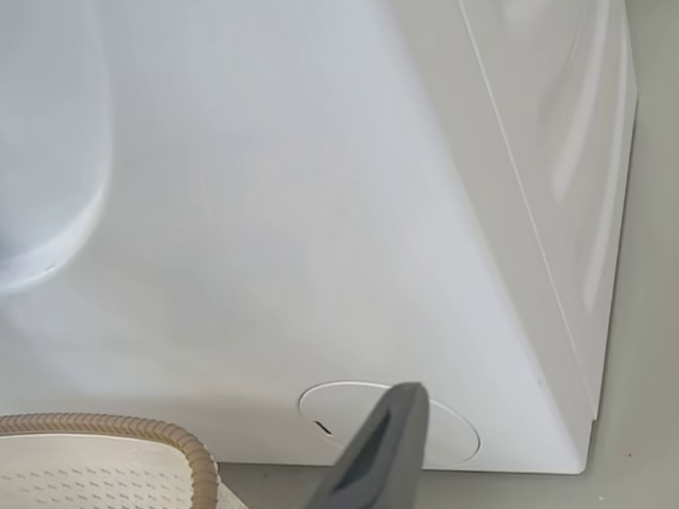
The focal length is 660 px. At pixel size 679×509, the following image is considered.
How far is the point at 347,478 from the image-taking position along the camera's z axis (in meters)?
0.086

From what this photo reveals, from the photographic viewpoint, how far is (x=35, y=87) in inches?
11.37

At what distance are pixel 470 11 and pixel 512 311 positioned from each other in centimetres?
11.7

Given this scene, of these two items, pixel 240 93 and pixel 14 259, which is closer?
pixel 240 93

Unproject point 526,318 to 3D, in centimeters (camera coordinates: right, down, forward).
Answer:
(8.0, 2.8, 28.0)

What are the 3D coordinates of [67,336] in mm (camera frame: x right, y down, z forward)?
(-142, 46, 410)

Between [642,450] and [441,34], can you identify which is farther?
[642,450]

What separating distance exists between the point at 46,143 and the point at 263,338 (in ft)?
0.396

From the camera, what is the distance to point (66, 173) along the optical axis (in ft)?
1.031

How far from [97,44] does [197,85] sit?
0.109 ft

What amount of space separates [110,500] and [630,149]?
46.3 cm

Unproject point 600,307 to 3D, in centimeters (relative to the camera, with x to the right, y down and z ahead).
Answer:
(16.6, 3.4, 40.4)

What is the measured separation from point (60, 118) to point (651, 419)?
34.3 centimetres

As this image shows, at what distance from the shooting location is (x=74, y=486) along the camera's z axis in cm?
48.1

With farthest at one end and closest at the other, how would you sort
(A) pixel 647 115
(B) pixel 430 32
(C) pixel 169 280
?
(A) pixel 647 115
(C) pixel 169 280
(B) pixel 430 32

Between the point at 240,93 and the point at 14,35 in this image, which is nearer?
the point at 240,93

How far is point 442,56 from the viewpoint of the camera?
0.720 feet

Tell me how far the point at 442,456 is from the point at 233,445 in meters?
0.154

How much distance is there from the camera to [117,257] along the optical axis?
0.329 meters

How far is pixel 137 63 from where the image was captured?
236mm

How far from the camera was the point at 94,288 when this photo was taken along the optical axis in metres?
0.357

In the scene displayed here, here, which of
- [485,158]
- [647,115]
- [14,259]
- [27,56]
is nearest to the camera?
[485,158]

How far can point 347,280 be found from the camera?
28.5cm
